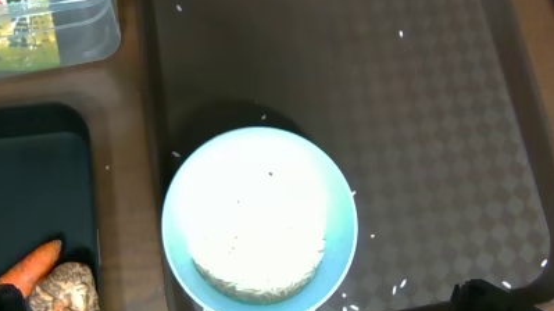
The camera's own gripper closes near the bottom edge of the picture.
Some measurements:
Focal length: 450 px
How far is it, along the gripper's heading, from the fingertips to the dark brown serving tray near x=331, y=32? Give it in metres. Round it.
0.29m more.
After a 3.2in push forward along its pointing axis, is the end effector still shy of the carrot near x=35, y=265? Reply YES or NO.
YES
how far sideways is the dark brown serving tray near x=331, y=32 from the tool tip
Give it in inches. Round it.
Best guess: 3in right.
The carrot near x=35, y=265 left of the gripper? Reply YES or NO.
YES
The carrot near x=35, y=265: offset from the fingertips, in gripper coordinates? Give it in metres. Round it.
It's 0.13m left, 0.12m down and 0.15m forward.
